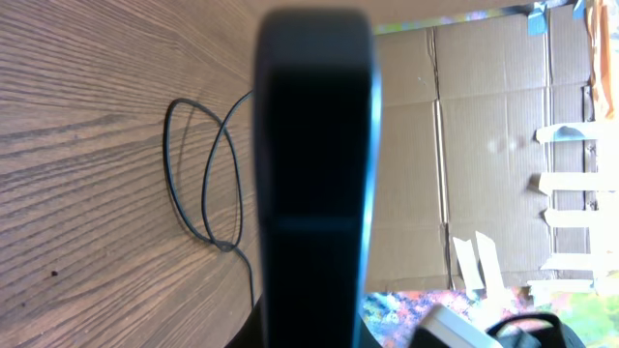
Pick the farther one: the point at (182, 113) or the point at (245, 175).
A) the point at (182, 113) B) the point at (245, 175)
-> B
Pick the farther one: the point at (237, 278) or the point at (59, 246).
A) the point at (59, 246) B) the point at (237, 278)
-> B
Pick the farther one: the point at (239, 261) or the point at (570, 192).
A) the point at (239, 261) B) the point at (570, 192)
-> B
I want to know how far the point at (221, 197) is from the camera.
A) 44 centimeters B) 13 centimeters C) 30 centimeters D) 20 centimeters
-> A
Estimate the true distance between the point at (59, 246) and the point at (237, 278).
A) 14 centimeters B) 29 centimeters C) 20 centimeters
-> B
